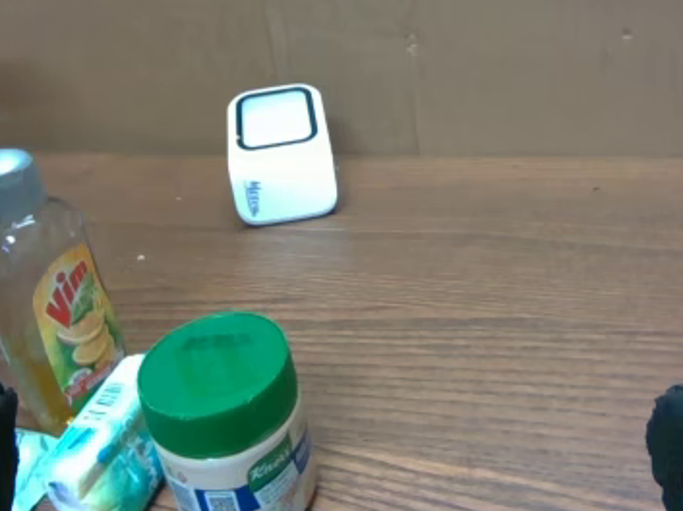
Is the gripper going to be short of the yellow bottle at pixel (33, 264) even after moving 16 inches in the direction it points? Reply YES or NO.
NO

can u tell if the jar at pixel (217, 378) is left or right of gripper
left

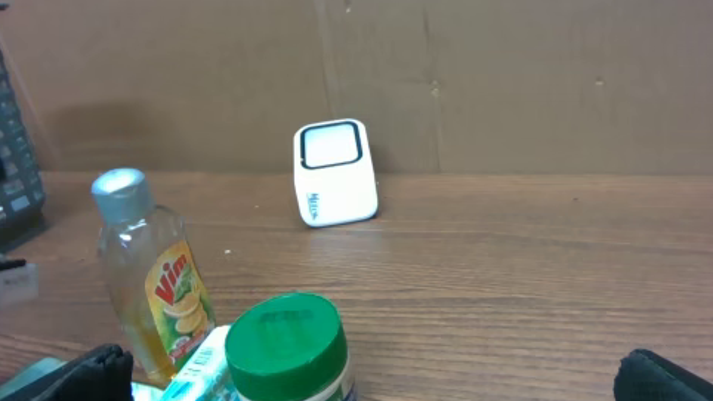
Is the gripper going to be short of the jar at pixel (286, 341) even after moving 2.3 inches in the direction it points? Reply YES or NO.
YES

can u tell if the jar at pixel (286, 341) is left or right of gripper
left

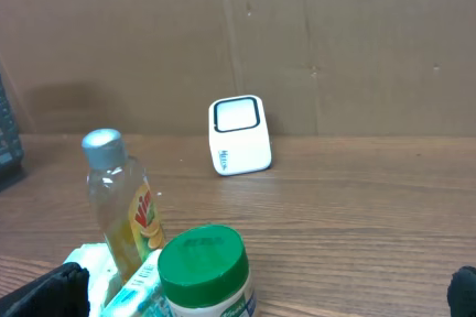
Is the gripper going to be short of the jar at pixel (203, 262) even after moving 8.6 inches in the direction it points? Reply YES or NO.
NO

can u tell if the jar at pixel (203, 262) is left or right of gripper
left

